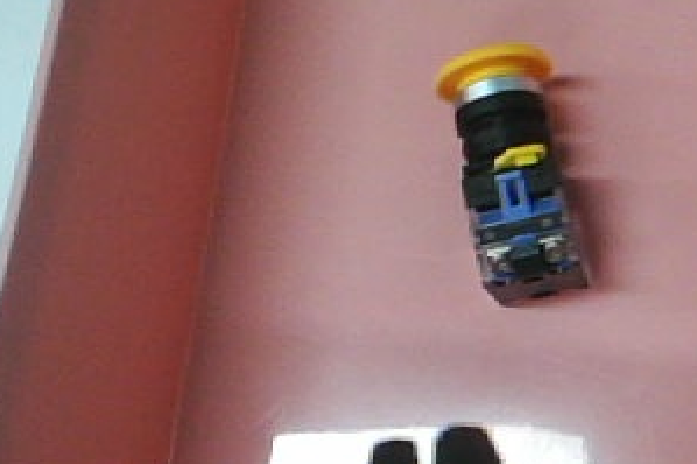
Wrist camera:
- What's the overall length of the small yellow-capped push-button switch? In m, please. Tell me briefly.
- Roughly 0.074m.
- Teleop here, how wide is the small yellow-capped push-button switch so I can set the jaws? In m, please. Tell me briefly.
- Just about 0.028m.
